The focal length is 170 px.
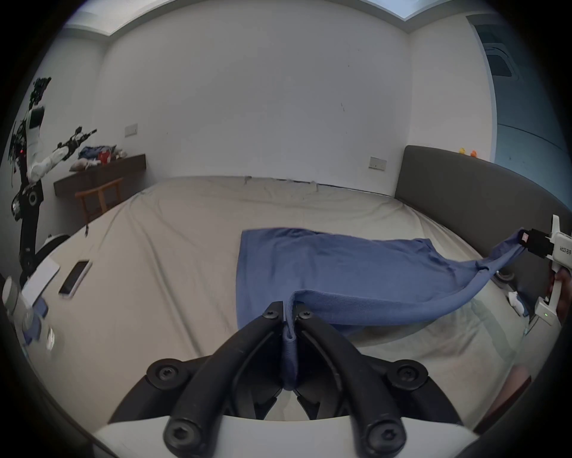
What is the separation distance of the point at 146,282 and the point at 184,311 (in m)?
0.128

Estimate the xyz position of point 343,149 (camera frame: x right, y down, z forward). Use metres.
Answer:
(0.447, -0.624, 1.180)

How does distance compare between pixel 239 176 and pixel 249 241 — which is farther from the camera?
pixel 239 176

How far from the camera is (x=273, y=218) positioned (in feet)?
2.049

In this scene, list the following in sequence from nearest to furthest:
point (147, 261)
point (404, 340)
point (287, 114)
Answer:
1. point (404, 340)
2. point (147, 261)
3. point (287, 114)

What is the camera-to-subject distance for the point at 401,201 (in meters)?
1.241

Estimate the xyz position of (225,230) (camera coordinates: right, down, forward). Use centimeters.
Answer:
(-18.9, 0.2, 50.9)

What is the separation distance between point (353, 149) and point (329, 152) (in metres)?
0.199

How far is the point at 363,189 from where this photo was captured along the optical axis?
1338 millimetres

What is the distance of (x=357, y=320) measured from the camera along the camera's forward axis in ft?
0.444

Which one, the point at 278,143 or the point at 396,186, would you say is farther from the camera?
the point at 396,186

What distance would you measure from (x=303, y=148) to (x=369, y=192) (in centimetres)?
69.5

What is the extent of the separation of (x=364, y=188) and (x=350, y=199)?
18.55 inches

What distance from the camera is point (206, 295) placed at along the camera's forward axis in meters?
0.283

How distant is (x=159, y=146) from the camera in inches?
40.54

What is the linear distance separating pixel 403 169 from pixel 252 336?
1.627 meters

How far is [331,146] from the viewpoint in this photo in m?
1.168

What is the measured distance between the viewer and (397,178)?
4.224 ft

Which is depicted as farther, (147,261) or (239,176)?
(239,176)

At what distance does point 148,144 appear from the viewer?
1002 mm

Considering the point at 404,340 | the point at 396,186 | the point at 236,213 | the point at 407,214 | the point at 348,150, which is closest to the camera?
the point at 404,340

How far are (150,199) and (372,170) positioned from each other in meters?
1.592

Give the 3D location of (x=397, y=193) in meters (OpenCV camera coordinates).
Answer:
(0.996, -0.326, 1.293)
